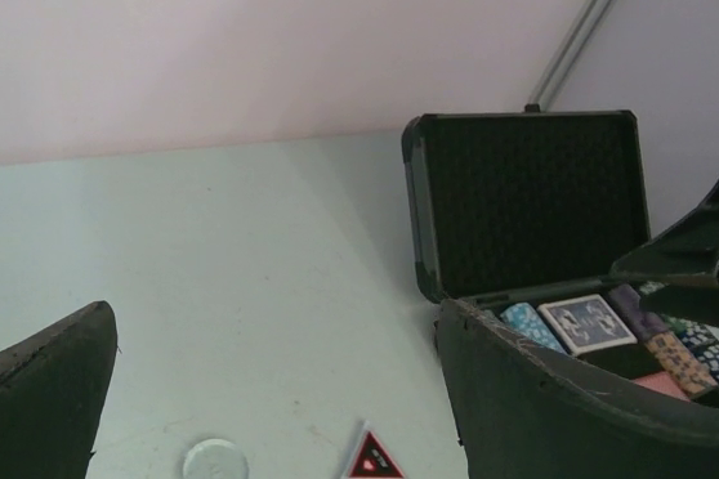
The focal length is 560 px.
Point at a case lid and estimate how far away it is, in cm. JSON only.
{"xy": [534, 192], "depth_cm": 65.3}
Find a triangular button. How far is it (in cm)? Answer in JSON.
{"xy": [371, 469], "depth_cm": 50.9}
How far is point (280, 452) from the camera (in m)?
0.508
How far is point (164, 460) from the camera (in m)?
0.484
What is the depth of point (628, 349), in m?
0.604
